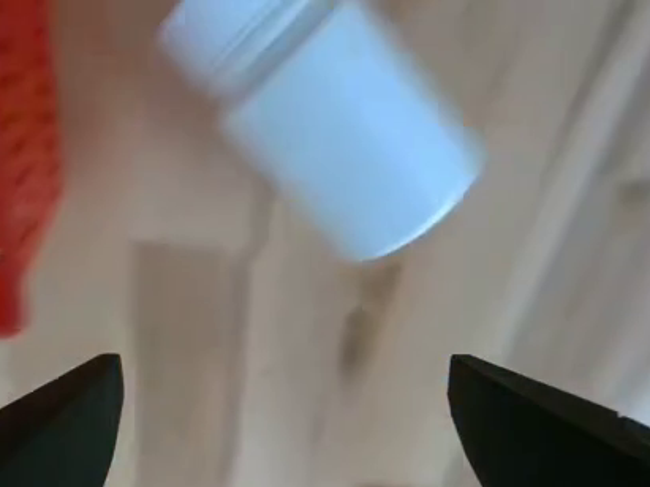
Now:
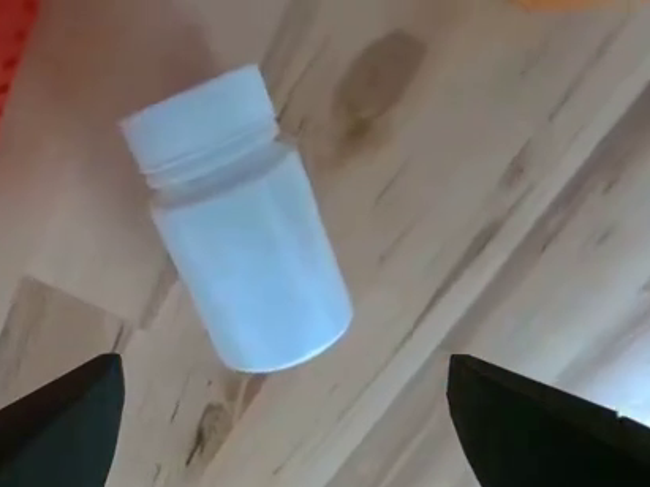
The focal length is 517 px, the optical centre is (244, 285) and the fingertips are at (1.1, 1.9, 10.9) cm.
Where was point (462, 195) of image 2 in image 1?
out of view
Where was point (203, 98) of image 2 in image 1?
out of view
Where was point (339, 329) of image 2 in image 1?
[461, 176]
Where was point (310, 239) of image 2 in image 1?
[395, 86]
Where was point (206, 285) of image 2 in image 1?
[294, 179]
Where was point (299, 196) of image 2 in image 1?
[367, 42]
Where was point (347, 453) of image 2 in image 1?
[518, 314]
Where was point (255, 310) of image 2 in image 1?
[357, 186]
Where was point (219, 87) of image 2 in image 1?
out of view
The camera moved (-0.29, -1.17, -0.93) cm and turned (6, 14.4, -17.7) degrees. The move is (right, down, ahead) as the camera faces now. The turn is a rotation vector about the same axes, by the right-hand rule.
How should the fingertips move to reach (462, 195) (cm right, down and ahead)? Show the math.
In image 1: out of view, so can't triangulate
Estimated depth ~ 15.4 cm
Right of the camera = (x - centre x) * depth / focal length = (462 - 244) * 15.4 / 517 = 6.5 cm
Down from the camera = (y - centre y) * depth / focal length = (195 - 285) * 15.4 / 517 = -2.7 cm
Offset = (right, down, depth) - fingertips = (6.5, -2.7, 15.4) - (1.1, 1.9, 10.9) = (5.4, -4.6, 4.5) cm
Between the fingers? no
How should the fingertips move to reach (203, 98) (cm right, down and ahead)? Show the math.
In image 1: out of view, so can't triangulate
Estimated depth ~ 11.2 cm
Right of the camera = (x - centre x) * depth / focal length = (203 - 244) * 11.2 / 517 = -0.9 cm
Down from the camera = (y - centre y) * depth / focal length = (98 - 285) * 11.2 / 517 = -4.1 cm
Offset = (right, down, depth) - fingertips = (-0.9, -4.1, 11.2) - (1.1, 1.9, 10.9) = (-2.0, -6.0, 0.3) cm
Between the fingers? no
